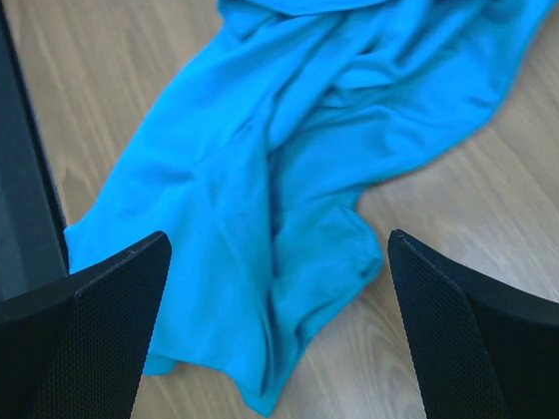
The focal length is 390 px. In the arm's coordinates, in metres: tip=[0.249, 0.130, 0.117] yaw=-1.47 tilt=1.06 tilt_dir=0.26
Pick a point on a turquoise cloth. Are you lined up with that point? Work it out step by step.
Turquoise cloth: pixel (354, 61)
Going straight down, the gripper lands at: (323, 246)
Gap right in the picture ≈ 0.026 m
Gap up in the picture ≈ 0.106 m
Picture right, in the arm's axes = (cos(yaw), sin(yaw)) = (cos(-1.47), sin(-1.47)) = (0.101, -0.995)
Picture up, in the arm's axes = (-sin(yaw), cos(yaw)) = (0.995, 0.101)
Move = gap right · picture right + gap up · picture up = 0.026 · (0.101, -0.995) + 0.106 · (0.995, 0.101) = (0.108, -0.015) m
Target = tip + move = (0.249, 0.130) + (0.108, -0.015) = (0.357, 0.115) m
Distance to move = √(0.108² + (-0.015)²) = 0.109 m
Lined up (within 0.02 m)? 0.109 ≥ 0.02, so no
